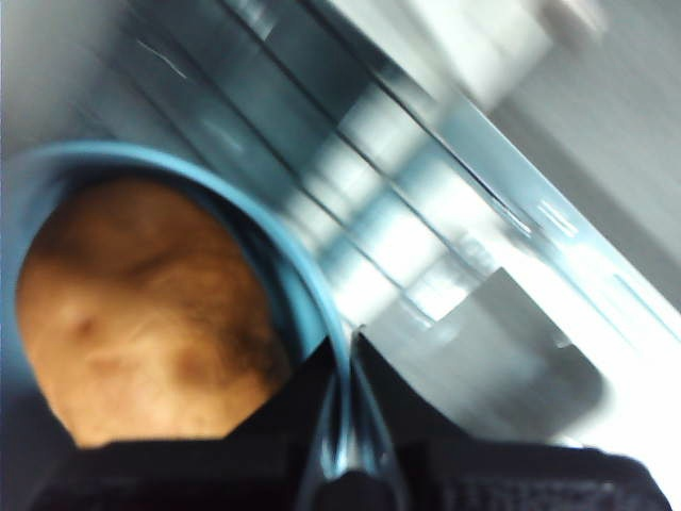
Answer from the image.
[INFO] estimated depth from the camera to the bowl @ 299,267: 14.3 centimetres
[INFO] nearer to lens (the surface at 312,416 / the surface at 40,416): the surface at 312,416
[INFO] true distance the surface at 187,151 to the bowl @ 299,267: 12.6 centimetres
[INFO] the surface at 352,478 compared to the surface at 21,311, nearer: the surface at 352,478
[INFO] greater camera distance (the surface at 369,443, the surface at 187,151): the surface at 187,151
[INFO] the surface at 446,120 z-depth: 21.0 centimetres
